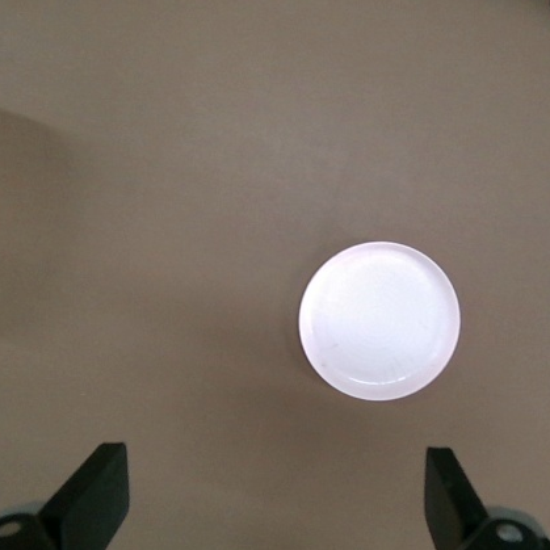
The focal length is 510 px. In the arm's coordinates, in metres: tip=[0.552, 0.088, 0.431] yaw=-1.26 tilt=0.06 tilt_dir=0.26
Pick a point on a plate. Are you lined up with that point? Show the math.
Plate: at (380, 310)
Going straight down, the gripper lands at: (300, 303)
Error right in the picture ≈ 0.092 m
Error up in the picture ≈ -0.011 m
Picture right, in the arm's axes = (cos(yaw), sin(yaw)) = (cos(-1.26), sin(-1.26)) = (0.306, -0.952)
Picture up, in the arm's axes = (-sin(yaw), cos(yaw)) = (0.952, 0.306)
Move = error right · picture right + error up · picture up = 0.092 · (0.306, -0.952) + (-0.011) · (0.952, 0.306) = (0.018, -0.091) m
New position = tip + move = (0.552, 0.088) + (0.018, -0.091) = (0.570, -0.003) m
Distance to move = √(0.018² + (-0.091)²) = 0.093 m
Lined up (within 0.02 m)? 0.093 ≥ 0.02, so no
